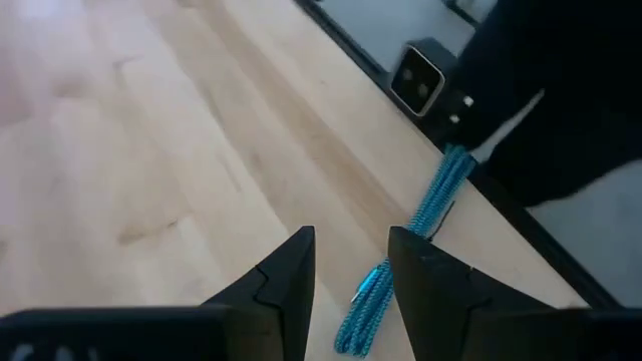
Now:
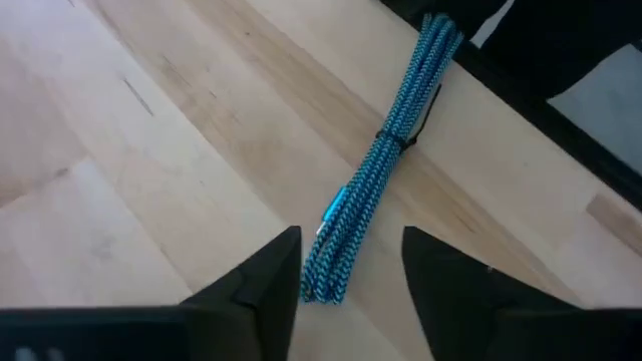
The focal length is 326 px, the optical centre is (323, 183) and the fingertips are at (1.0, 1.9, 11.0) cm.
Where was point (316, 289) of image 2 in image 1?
[349, 343]
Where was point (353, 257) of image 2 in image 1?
[378, 323]
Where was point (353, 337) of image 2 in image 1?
out of view
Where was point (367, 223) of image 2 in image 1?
[390, 298]
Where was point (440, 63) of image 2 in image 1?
[456, 183]
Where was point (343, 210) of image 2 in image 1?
[374, 286]
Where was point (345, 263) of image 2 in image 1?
[371, 327]
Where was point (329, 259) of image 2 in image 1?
[361, 322]
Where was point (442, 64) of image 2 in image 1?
[457, 184]
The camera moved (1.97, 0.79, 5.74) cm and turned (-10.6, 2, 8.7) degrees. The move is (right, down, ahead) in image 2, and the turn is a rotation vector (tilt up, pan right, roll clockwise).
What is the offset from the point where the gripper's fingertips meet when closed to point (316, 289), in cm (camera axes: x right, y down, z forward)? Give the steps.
In image 1: (349, 343)
Lens distortion: small
Without the rotation = (349, 343) rotated by (10.6, -2, -8.7) degrees = (354, 269)
Disparity in x = 354 - 316 = 38 px
Pixels from centre = 354 - 323 = 31 px
Depth = (focal length × move right - pixels from centre × move ahead) / disparity = (326 × 1.97 - 31 × 5.74) / 38 = (642.22 - 177.94) / 38 = 464.28 / 38 = 12.2 cm
Right of the camera = (x - centre x) × depth / focal length = (316 - 323) × 12.2 / 326 = -0.3 cm
Down from the camera = (y - centre y) × depth / focal length = (289 - 183) × 12.2 / 326 = 4.0 cm
Offset = (right, down, depth) - fingertips = (-0.3, 4.0, 12.2) - (1.0, 1.9, 11.0) = (-1.3, 2.1, 1.2) cm
Is that point where the fingertips would close? no
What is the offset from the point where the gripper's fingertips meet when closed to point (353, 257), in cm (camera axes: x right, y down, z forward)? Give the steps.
In image 1: (378, 323)
Lens distortion: small
Without the rotation = (378, 323) rotated by (10.6, -2, -8.7) degrees = (378, 247)
Disparity in x = 378 - 353 = 25 px
Pixels from centre = 378 - 323 = 55 px
Depth = (focal length × move right - pixels from centre × move ahead) / disparity = (326 × 1.97 - 55 × 5.74) / 25 = (642.22 - 315.7) / 25 = 326.52 / 25 = 13.1 cm
Right of the camera = (x - centre x) × depth / focal length = (353 - 323) × 13.1 / 326 = 1.2 cm
Down from the camera = (y - centre y) × depth / focal length = (257 - 183) × 13.1 / 326 = 3.0 cm
Offset = (right, down, depth) - fingertips = (1.2, 3.0, 13.1) - (1.0, 1.9, 11.0) = (0.2, 1.1, 2.1) cm
Is that point where the fingertips would close? no
